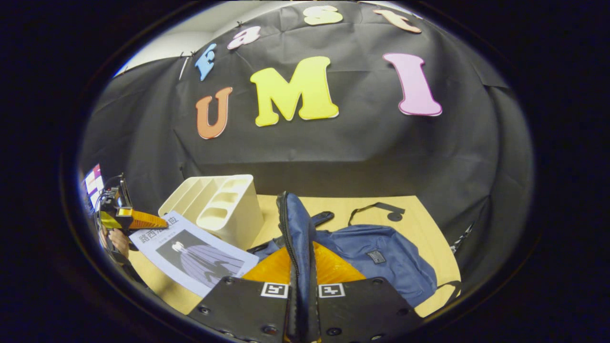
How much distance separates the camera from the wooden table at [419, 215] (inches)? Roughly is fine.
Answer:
Close to 17 in.
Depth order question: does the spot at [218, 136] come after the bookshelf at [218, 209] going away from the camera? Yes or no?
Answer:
Yes.
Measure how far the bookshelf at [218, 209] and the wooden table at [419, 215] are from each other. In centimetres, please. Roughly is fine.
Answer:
I'd say 64 cm.
